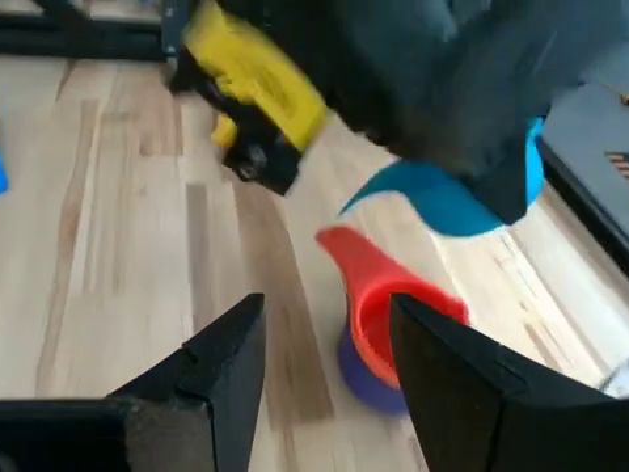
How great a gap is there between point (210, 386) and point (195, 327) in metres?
0.256

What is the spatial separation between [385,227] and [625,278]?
23.9 cm

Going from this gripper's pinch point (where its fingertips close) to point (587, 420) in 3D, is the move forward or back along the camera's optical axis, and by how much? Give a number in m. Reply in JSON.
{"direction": "back", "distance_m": 0.064}

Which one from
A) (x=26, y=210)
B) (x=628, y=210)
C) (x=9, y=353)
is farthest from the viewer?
(x=628, y=210)

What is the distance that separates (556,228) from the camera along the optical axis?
453 millimetres

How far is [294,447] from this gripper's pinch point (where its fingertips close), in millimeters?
192

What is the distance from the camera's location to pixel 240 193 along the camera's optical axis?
1.312ft

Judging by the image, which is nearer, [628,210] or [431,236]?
[431,236]

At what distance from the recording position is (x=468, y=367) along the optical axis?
2.71 inches

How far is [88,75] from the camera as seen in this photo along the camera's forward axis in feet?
1.554

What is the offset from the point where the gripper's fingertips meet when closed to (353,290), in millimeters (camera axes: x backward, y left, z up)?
(-161, -19, -16)

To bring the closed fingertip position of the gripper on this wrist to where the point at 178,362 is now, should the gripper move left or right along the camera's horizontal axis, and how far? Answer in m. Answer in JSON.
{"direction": "left", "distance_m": 0.027}

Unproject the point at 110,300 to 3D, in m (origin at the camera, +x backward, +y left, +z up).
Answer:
(-0.301, 0.149, -0.047)

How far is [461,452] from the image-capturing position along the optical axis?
0.072 m

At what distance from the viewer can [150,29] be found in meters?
0.526

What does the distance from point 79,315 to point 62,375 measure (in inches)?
1.73

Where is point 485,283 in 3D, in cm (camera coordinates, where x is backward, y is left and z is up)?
(-38.5, -15.2, -4.3)

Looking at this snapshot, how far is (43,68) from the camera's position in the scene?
0.467 m

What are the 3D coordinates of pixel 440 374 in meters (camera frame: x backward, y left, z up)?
(-0.078, -0.023, -0.025)

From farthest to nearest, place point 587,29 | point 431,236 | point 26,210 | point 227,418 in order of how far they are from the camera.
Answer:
point 431,236
point 26,210
point 587,29
point 227,418

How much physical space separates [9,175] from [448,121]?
396 mm

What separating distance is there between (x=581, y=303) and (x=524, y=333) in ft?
0.252

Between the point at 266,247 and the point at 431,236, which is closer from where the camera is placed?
the point at 266,247

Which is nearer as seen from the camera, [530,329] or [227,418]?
[227,418]

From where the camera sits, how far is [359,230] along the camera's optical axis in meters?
0.398

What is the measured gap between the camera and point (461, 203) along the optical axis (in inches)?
8.51

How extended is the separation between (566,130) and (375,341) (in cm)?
259.3
